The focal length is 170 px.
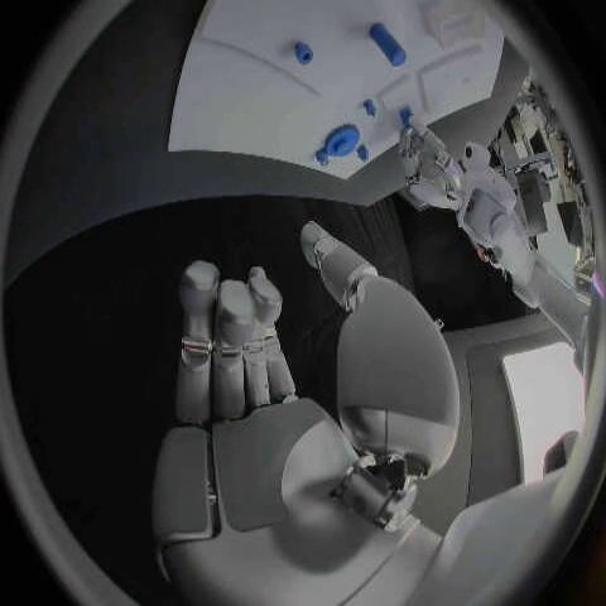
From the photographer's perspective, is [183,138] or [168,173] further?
[168,173]

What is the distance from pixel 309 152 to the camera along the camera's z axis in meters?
0.24

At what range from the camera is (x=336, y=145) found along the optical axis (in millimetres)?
226

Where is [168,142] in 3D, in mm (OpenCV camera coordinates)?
(-140, -140, 119)

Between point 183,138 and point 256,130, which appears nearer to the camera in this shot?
point 183,138

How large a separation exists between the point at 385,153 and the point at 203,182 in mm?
398

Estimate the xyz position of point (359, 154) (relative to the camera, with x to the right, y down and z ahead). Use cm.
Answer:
(12.1, -23.4, 27.3)

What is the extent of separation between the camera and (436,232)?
203.8 centimetres

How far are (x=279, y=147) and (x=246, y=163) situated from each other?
0.05m

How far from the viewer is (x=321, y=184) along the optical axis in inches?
15.47

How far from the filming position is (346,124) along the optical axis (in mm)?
200

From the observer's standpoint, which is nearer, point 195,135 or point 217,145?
point 195,135

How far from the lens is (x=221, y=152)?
0.580 ft

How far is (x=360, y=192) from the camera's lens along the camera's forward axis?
21.35 inches

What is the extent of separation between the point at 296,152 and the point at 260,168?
0.06m

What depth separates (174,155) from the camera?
0.462 ft

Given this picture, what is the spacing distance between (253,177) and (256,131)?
97 millimetres

